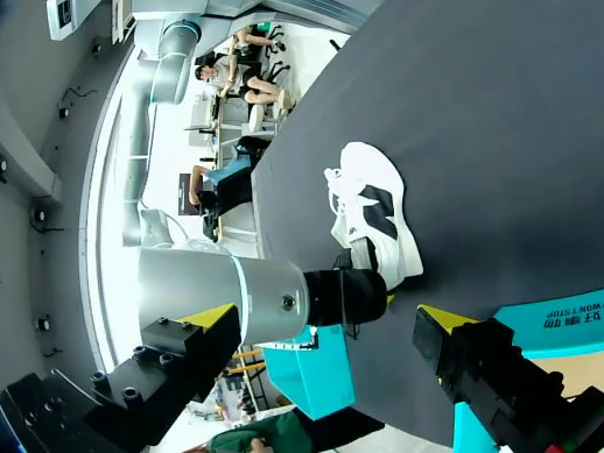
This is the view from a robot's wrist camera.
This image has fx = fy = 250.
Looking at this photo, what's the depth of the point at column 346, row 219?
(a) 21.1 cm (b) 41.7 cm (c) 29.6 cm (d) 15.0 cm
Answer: b
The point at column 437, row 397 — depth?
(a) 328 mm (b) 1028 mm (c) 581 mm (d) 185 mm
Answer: a
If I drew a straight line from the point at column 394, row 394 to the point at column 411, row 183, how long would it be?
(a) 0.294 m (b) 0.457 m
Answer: b
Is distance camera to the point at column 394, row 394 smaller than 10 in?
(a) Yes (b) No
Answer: b
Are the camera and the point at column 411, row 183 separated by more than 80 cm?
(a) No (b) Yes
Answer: a
